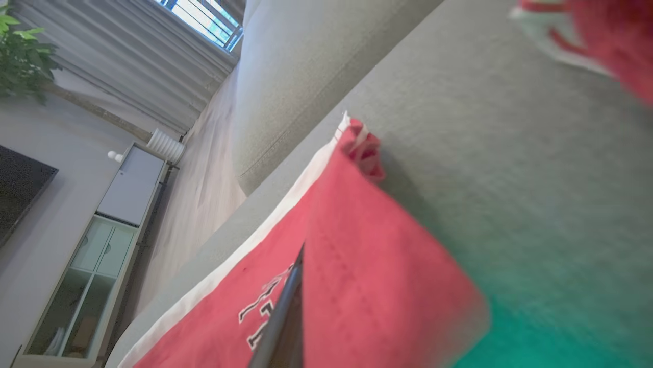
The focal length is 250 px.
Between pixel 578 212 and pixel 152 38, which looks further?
pixel 152 38

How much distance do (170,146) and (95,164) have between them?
714 mm

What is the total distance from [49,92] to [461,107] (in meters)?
3.814

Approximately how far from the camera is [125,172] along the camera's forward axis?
86.82 inches

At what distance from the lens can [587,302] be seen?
0.067m

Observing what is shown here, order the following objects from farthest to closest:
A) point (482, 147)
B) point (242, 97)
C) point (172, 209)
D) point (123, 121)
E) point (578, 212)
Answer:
1. point (123, 121)
2. point (172, 209)
3. point (242, 97)
4. point (482, 147)
5. point (578, 212)

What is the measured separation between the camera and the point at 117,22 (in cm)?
256.0

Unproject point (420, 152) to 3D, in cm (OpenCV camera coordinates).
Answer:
(4.8, -2.7, 12.9)

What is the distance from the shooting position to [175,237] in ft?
5.808

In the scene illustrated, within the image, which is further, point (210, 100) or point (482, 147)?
point (210, 100)

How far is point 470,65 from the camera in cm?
13.4

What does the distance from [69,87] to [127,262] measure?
91.34 inches

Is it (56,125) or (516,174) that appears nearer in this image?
(516,174)

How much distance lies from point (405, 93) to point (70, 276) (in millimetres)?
2339

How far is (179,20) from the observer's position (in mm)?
2681

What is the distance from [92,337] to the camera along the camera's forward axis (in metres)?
1.563

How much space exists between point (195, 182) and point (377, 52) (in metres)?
2.020

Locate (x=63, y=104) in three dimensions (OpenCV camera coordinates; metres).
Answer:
(-2.755, -1.041, 2.484)

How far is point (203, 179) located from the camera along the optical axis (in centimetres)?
189.2

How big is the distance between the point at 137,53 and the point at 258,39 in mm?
3164

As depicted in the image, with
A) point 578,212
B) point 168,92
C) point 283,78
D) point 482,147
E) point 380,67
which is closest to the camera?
point 578,212

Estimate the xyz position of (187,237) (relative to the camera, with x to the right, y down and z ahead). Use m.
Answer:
(-0.881, 0.209, 1.576)

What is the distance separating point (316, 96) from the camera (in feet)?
1.198
